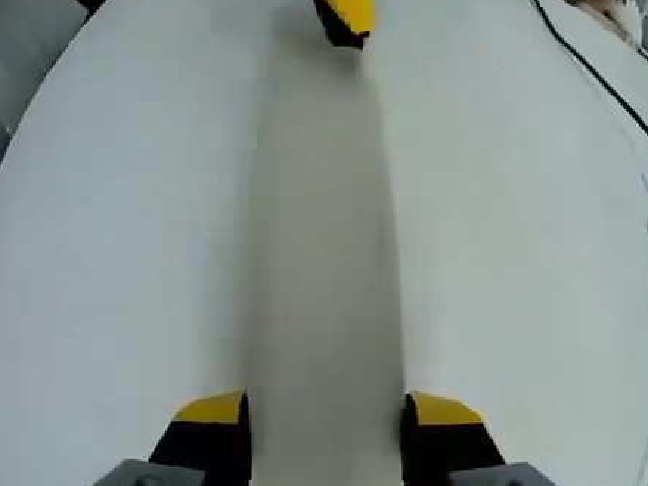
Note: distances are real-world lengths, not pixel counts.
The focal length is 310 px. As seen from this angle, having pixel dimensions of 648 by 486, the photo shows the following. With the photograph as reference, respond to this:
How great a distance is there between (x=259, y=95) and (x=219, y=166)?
0.177ft

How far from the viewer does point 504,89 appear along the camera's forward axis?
0.189 metres

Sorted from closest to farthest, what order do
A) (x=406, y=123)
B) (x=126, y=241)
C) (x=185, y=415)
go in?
1. (x=185, y=415)
2. (x=126, y=241)
3. (x=406, y=123)

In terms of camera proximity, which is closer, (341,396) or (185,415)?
(185,415)

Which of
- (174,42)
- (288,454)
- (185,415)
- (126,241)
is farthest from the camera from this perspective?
(174,42)

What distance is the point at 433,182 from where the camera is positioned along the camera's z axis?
15.7cm

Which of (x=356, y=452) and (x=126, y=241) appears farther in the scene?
(x=126, y=241)

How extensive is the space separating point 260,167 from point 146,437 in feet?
0.487

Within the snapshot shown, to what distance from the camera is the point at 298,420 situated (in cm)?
11.9

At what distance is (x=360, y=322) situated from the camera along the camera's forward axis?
133 mm

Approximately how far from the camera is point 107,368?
11.9 centimetres

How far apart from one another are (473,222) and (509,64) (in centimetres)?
17.4

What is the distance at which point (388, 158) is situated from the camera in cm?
16.0

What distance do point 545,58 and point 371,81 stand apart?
21.9cm

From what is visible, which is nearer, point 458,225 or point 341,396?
point 341,396

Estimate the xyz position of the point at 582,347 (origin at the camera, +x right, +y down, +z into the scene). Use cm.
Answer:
(15.7, 6.1, 13.3)

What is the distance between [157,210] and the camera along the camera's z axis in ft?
0.478

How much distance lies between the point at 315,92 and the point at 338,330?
0.444ft

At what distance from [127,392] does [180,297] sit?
5.7cm

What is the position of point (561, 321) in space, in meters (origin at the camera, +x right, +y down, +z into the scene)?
(0.137, 0.043, 0.137)

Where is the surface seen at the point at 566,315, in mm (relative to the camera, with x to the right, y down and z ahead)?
(141, 40, 138)

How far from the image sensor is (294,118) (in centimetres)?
16.6

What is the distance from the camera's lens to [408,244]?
0.146 m
